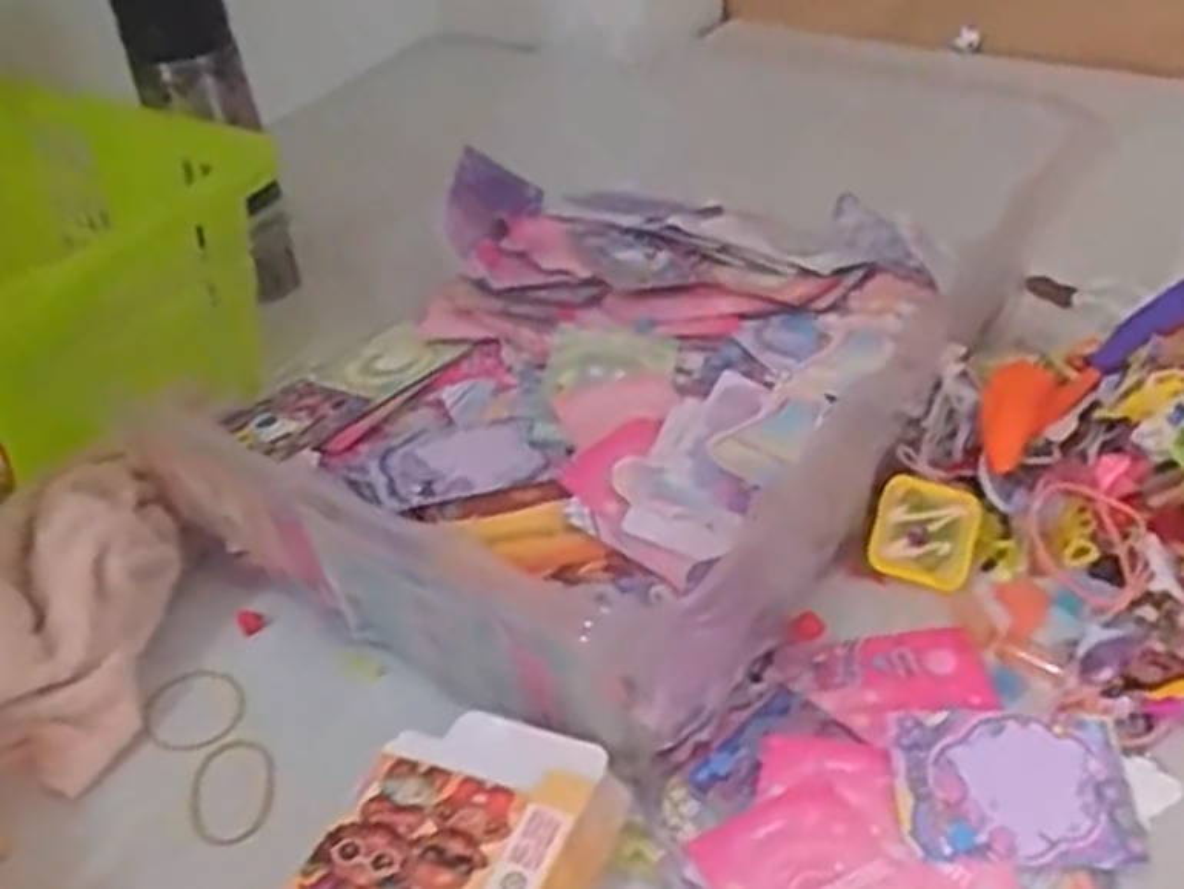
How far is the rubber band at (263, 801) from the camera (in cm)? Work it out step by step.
Opposite edges: (232, 740), (232, 845)
True size ≈ 4.3 cm
Size in the image = 845 - 740 = 105 px
Focal length ≈ 1170 px
Distance = focal length · true size / size in the image = 1170 · 4.3 / 105 = 47.9 cm
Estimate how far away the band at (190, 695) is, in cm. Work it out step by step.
Opposite edges: (143, 709), (244, 709)
True size ≈ 4.4 cm
Size in the image = 244 - 143 = 101 px
Distance = focal length · true size / size in the image = 1170 · 4.4 / 101 = 51.0 cm
